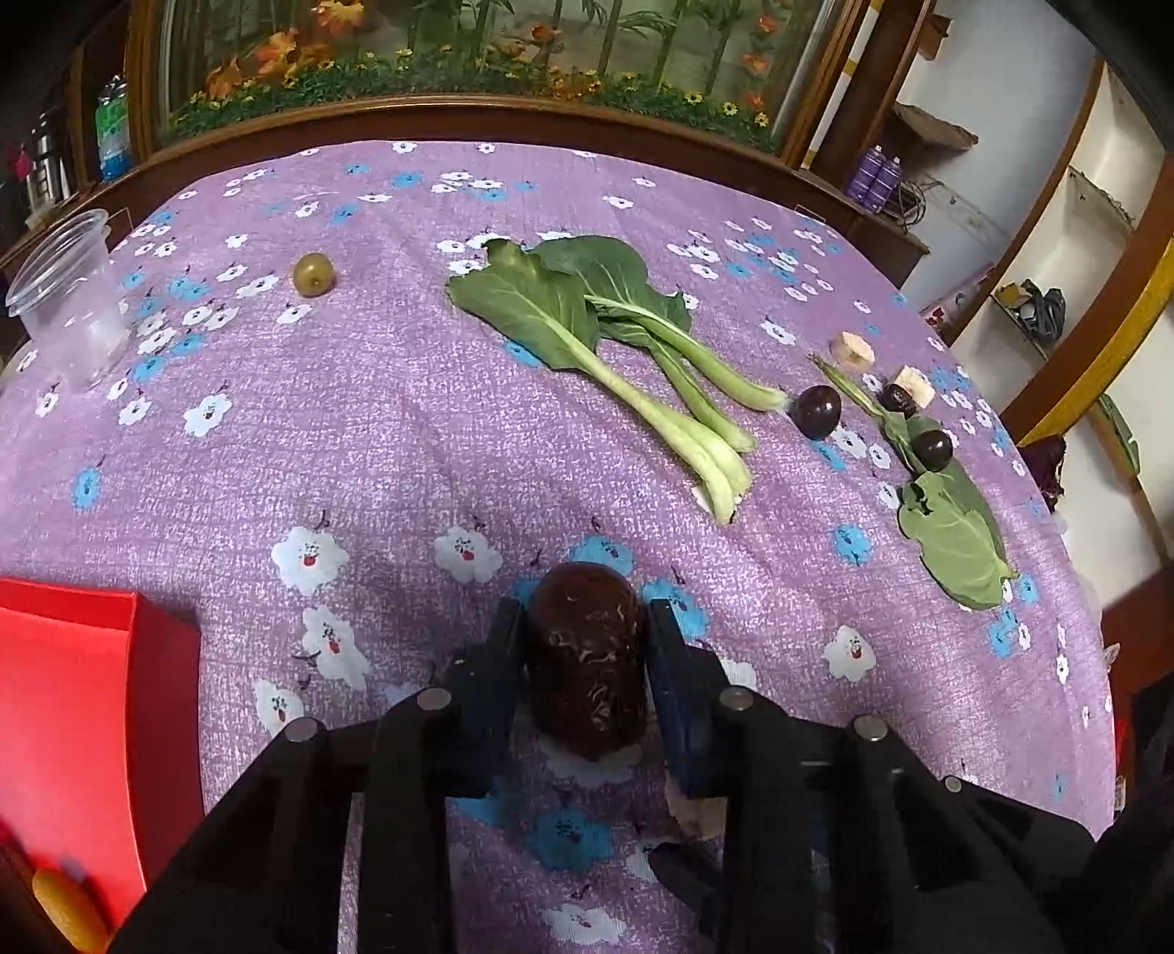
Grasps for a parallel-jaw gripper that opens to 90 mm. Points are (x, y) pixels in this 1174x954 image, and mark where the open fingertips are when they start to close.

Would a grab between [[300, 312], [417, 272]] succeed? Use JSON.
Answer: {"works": false, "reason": "misses"}

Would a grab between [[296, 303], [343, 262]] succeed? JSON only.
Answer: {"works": true}

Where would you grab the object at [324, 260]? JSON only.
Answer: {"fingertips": [[275, 293], [353, 269]]}

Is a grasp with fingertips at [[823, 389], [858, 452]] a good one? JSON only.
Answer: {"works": false, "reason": "slips"}

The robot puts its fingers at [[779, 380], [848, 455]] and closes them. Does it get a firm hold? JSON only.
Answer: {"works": true}

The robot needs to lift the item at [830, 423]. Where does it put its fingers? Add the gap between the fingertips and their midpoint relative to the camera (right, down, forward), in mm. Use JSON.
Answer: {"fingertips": [[780, 387], [847, 448]], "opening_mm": 46, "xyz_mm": [115, -39, 204]}

